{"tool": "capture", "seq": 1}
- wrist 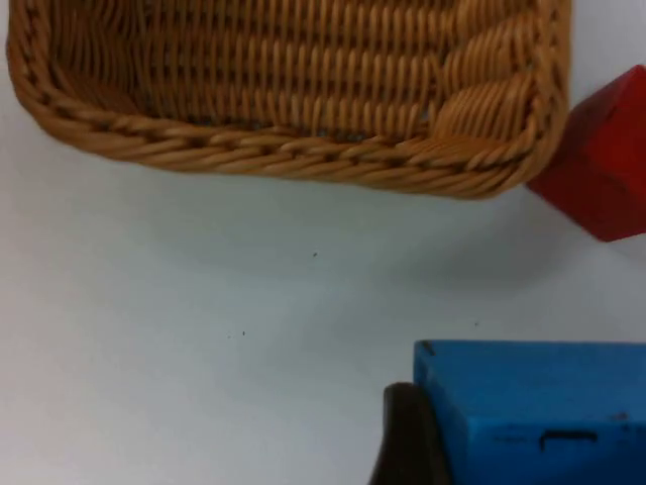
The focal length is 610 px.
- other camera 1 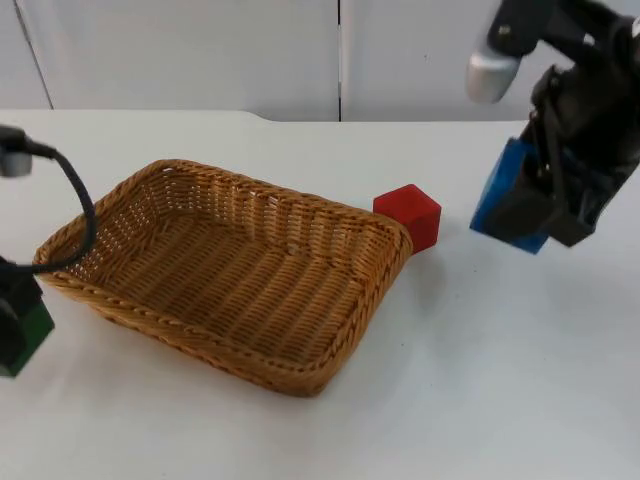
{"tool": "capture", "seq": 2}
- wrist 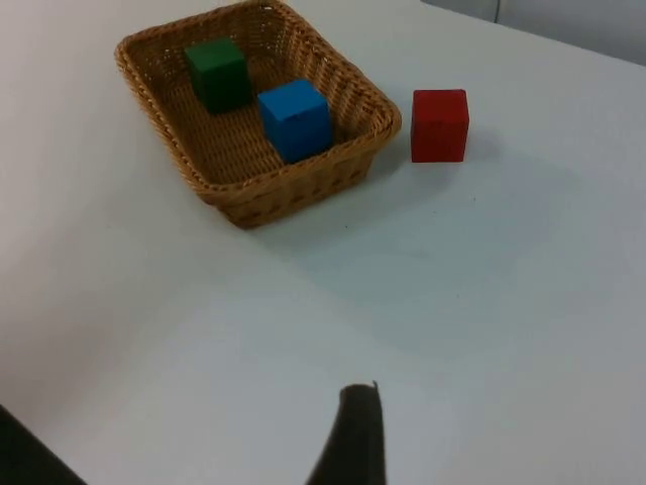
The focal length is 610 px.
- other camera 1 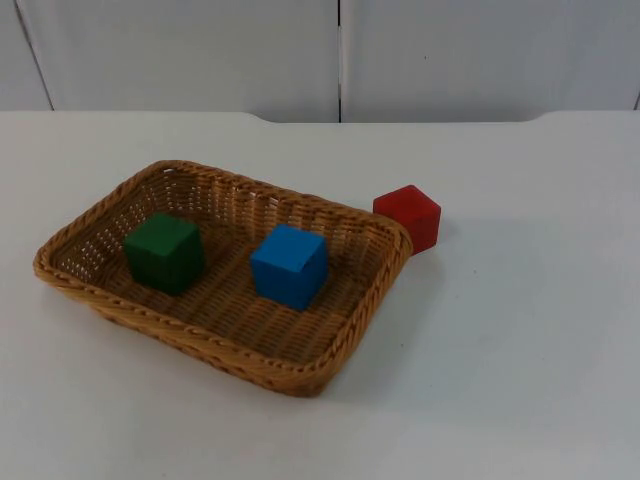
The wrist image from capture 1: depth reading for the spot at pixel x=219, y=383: 25.9 cm
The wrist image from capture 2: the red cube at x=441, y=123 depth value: 55.6 cm
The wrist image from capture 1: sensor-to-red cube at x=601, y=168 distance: 24.4 cm
